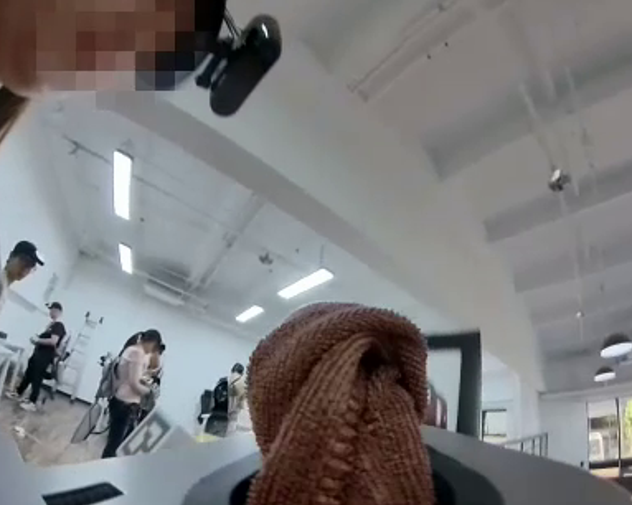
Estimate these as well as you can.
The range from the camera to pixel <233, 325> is 7.36 m.
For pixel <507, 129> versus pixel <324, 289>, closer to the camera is pixel <507, 129>.
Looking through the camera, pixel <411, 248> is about 1.86 m away.
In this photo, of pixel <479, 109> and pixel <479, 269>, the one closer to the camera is pixel <479, 109>.
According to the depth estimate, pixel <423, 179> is 2.40 m from the camera.
